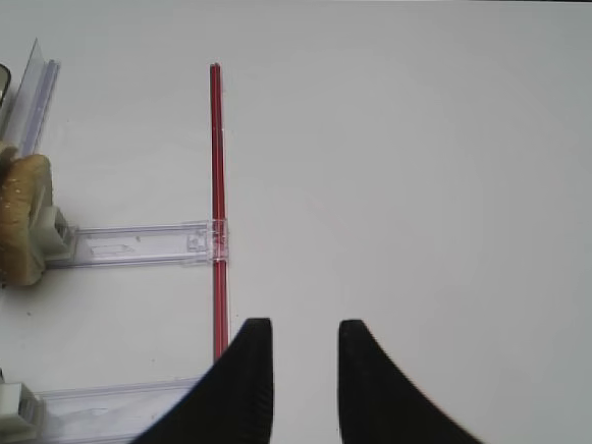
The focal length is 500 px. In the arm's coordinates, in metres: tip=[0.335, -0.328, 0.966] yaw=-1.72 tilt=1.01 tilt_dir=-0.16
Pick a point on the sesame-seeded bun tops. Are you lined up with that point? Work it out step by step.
Sesame-seeded bun tops: pixel (15, 215)
Spot straight below the gripper: below the picture
Gap right in the picture ~ -0.176 m
Gap up in the picture ~ 0.142 m
Picture right, in the arm's axes = (cos(yaw), sin(yaw)) = (cos(-1.72), sin(-1.72)) = (-0.149, -0.989)
Picture up, in the arm's axes = (-sin(yaw), cos(yaw)) = (0.989, -0.149)
Move = gap right * picture right + gap up * picture up = -0.176 * (-0.149, -0.989) + 0.142 * (0.989, -0.149) = (0.167, 0.153) m
Goal = tip + move = (0.335, -0.328) + (0.167, 0.153) = (0.502, -0.175) m
Length of the move = sqrt(0.167**2 + 0.153**2) = 0.226 m
Lined up (within 0.02 m)? 0.226 >= 0.02, so no
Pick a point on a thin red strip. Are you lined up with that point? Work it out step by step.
Thin red strip: pixel (219, 207)
Spot straight below the gripper: below the picture
Gap right in the picture ~ -0.066 m
Gap up in the picture ~ 0.218 m
Picture right, in the arm's axes = (cos(yaw), sin(yaw)) = (cos(-1.72), sin(-1.72)) = (-0.149, -0.989)
Picture up, in the arm's axes = (-sin(yaw), cos(yaw)) = (0.989, -0.149)
Move = gap right * picture right + gap up * picture up = -0.066 * (-0.149, -0.989) + 0.218 * (0.989, -0.149) = (0.225, 0.033) m
Goal = tip + move = (0.335, -0.328) + (0.225, 0.033) = (0.560, -0.295) m
Length of the move = sqrt(0.225**2 + 0.033**2) = 0.227 m
Lined up (within 0.02 m)? 0.227 >= 0.02, so no
